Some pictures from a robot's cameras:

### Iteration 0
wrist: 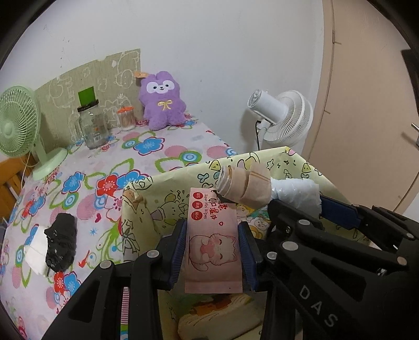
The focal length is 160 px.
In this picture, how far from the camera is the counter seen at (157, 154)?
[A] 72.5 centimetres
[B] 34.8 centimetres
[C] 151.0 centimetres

[B]

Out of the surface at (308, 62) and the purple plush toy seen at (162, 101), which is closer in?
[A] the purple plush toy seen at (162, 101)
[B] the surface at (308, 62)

[A]


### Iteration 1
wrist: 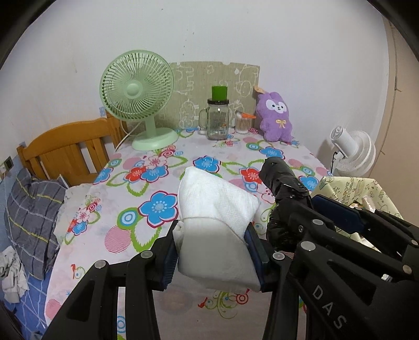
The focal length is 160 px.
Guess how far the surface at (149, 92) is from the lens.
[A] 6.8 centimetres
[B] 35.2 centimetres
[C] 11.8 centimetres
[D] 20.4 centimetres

[B]

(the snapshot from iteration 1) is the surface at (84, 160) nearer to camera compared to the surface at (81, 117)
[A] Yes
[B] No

[B]

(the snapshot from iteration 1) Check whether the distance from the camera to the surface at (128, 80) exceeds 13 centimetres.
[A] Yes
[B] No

[A]

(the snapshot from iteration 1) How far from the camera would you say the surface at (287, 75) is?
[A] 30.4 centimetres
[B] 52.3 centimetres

[B]

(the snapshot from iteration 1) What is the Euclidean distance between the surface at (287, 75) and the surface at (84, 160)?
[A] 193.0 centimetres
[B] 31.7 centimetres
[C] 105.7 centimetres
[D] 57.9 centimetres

[C]

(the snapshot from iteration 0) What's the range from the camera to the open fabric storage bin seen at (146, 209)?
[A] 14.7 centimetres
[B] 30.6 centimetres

[A]

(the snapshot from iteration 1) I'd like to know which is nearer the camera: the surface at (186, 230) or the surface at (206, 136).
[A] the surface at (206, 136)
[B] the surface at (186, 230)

[B]

